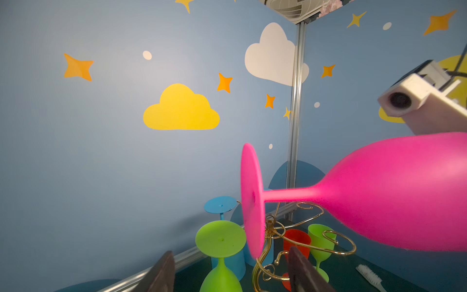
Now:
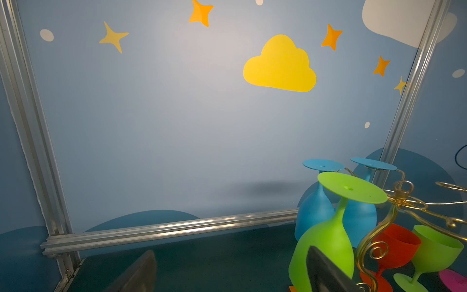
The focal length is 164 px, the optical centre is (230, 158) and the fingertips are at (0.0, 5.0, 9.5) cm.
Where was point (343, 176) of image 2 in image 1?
[219, 225]
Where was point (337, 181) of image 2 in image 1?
[212, 233]
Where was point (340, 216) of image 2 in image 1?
[222, 263]
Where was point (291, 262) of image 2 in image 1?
out of view
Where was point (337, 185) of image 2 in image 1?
[212, 238]
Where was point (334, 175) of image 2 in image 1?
[212, 226]
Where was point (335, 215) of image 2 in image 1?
[219, 264]
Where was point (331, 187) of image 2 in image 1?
[203, 245]
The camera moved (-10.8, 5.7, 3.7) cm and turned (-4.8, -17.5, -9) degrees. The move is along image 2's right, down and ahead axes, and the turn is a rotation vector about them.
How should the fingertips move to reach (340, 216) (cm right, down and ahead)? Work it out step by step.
In image 1: (222, 263)
Lens distortion: small
Corrected for the turn = (222, 263) rotated by (4.8, 17.5, 9) degrees = (257, 248)
Disparity in x = 257 - 340 = -83 px
Pixels from centre = 257 - 230 = 27 px
Depth = (focal length * move right - pixels from centre * move ahead) / disparity = (164 * (-10.8) - 27 * 3.7) / (-83) = (-1771.2 - 99.9) / (-83) = -1871.1 / (-83) = 22.5 cm
Right of the camera ~ 15.1 cm
Down from the camera ~ 7.4 cm
Offset = (right, down, depth) - fingertips = (15.1, 7.4, 22.5) - (0.0, 5.0, 9.5) = (15.1, 2.4, 13.0) cm
Would the fingertips close on that exact spot? no
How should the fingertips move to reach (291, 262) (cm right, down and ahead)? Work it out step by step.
In image 1: out of view, so can't triangulate
Depth ~ 24.6 cm
Right of the camera ~ 9.2 cm
Down from the camera ~ 14.5 cm
Offset = (right, down, depth) - fingertips = (9.2, 14.5, 24.6) - (0.0, 5.0, 9.5) = (9.2, 9.5, 15.1) cm
Would the fingertips close on that exact spot? no
